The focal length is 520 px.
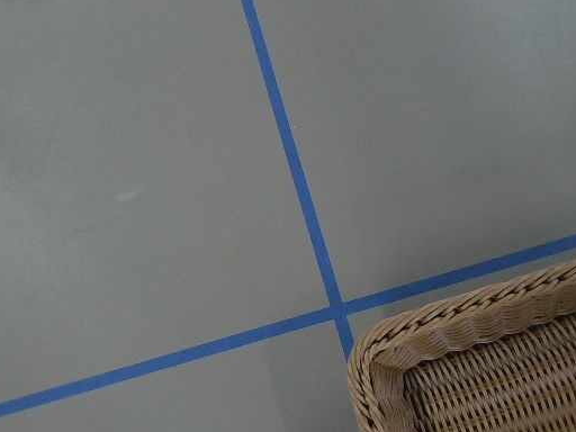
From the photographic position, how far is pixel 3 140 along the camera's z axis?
47.9 centimetres

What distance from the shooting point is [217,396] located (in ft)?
1.304

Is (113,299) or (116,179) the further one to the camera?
(116,179)

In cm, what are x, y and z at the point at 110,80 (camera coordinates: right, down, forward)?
(-15.9, -12.2, 48.2)

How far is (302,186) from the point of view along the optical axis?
0.435 metres

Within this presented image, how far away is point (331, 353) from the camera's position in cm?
39.6

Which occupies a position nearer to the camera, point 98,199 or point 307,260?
point 307,260

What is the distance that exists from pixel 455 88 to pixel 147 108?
0.878 feet

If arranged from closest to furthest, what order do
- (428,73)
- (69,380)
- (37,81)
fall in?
(69,380) → (428,73) → (37,81)

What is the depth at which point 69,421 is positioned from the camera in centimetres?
40.6

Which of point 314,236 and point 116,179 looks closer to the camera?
point 314,236

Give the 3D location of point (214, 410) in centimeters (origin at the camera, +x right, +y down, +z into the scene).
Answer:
(-5.6, 14.7, 39.5)

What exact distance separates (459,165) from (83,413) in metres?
0.356

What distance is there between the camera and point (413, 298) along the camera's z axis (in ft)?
1.311

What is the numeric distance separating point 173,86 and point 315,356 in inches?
10.46

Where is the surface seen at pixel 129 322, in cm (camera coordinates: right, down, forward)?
(-12.6, 8.5, 42.2)

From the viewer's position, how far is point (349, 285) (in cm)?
40.9

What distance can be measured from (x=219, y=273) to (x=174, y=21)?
0.240 meters

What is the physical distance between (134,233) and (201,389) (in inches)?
5.52

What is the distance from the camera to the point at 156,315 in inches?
16.58

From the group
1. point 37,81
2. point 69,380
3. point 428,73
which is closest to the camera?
point 69,380

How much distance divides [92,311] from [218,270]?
10.7cm

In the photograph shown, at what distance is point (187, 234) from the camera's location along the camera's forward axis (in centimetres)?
43.6
